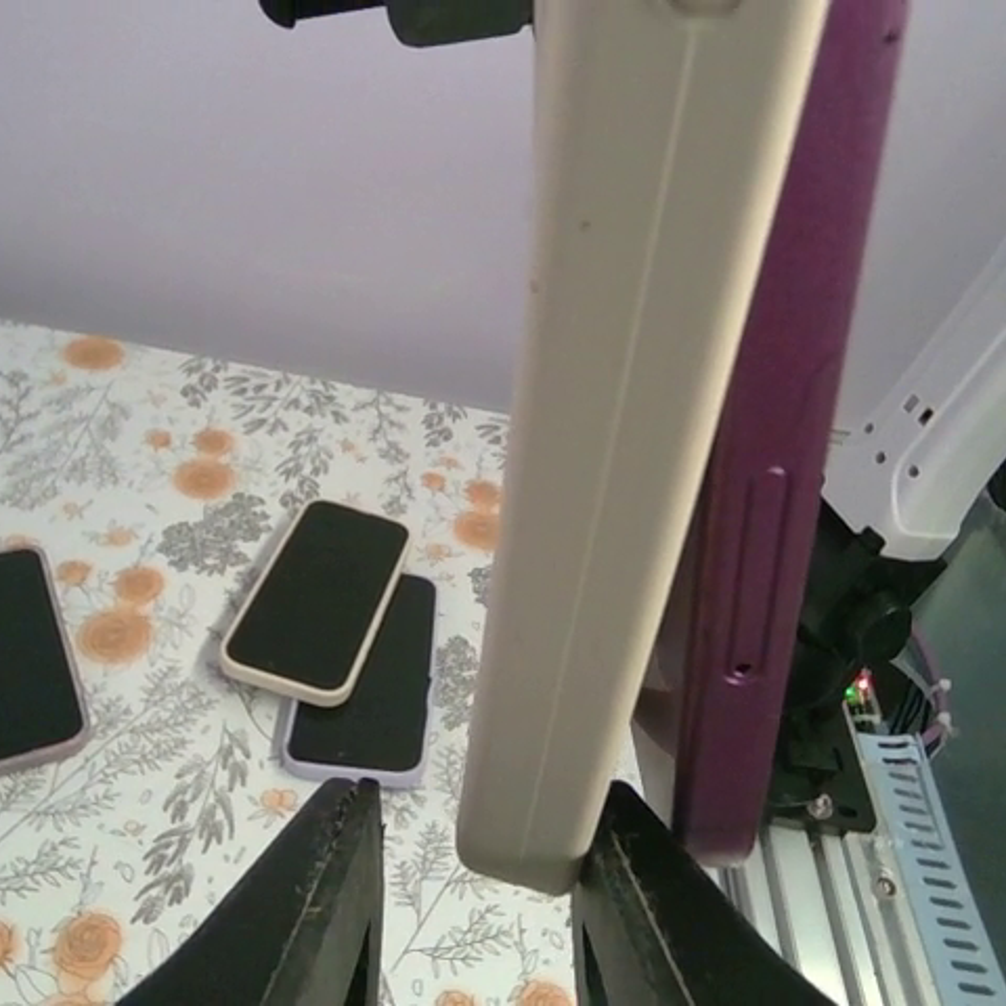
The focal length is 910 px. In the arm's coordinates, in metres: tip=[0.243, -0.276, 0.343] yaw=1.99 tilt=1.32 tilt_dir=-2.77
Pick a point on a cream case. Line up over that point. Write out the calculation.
Cream case: at (638, 420)
Where the gripper would land: (478, 828)
Error right in the image ≈ -0.001 m
Error up in the image ≈ -0.006 m, ignoring height (the point only appears above the landing spot because of the viewpoint)
Image right, in the arm's axes = (cos(yaw), sin(yaw)) = (cos(1.99), sin(1.99)) = (-0.407, 0.913)
Image up, in the arm's axes = (-sin(yaw), cos(yaw)) = (-0.913, -0.407)
Move = error right × image right + error up × image up = -0.001 × (-0.407, 0.913) + (-0.006) × (-0.913, -0.407) = (0.006, 0.002) m
Goal = tip + move = (0.243, -0.276) + (0.006, 0.002) = (0.249, -0.274) m
Length of the move = √(0.006² + 0.002²) = 0.006 m
Already lined up (within 0.02 m)? 0.006 < 0.02, so yes
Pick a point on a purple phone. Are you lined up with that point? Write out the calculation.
Purple phone: at (791, 420)
Where the gripper would land: (478, 828)
Error right in the image ≈ 0.011 m
Error up in the image ≈ -0.002 m
Image right, in the arm's axes = (cos(yaw), sin(yaw)) = (cos(1.99), sin(1.99)) = (-0.407, 0.913)
Image up, in the arm's axes = (-sin(yaw), cos(yaw)) = (-0.913, -0.407)
Move = error right × image right + error up × image up = 0.011 × (-0.407, 0.913) + (-0.002) × (-0.913, -0.407) = (-0.003, 0.011) m
Goal = tip + move = (0.243, -0.276) + (-0.003, 0.011) = (0.240, -0.265) m
Length of the move = √((-0.003)² + 0.011²) = 0.011 m
Lined up (within 0.02 m)? 0.011 < 0.02, so yes
